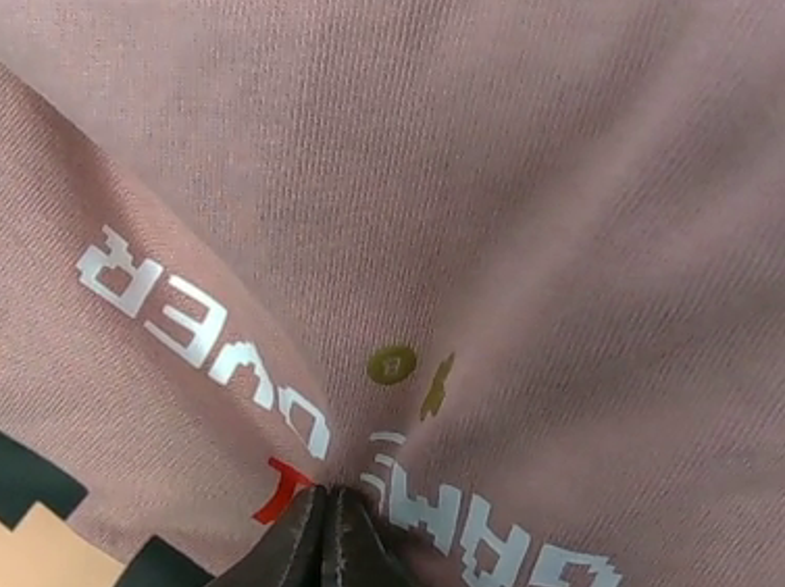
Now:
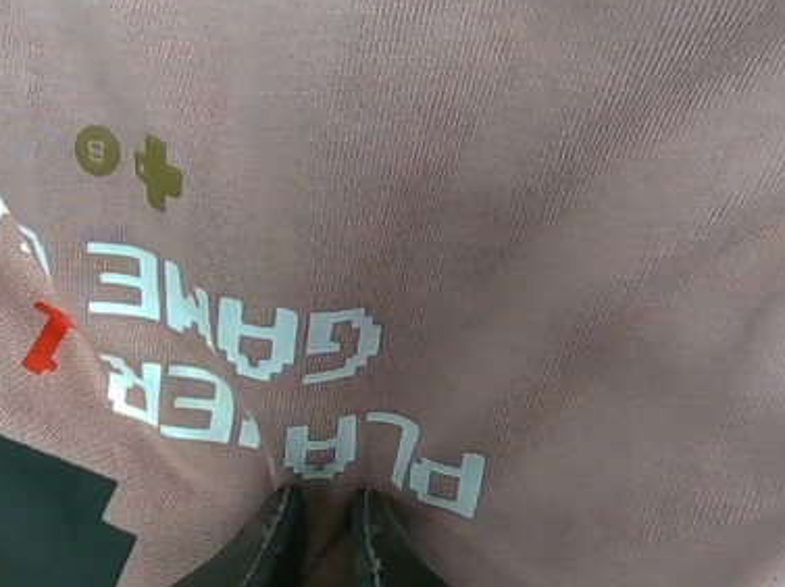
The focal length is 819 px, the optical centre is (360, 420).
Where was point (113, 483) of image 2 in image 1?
out of view
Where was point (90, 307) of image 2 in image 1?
out of view
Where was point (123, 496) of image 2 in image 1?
out of view
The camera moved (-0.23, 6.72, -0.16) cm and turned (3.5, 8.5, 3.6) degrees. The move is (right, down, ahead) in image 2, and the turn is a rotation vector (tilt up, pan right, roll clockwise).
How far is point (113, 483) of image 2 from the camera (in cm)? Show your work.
In image 1: out of view, so can't triangulate
Depth ≈ 13.9 cm
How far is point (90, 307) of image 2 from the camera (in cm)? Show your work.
In image 1: out of view, so can't triangulate
Depth ≈ 13.5 cm
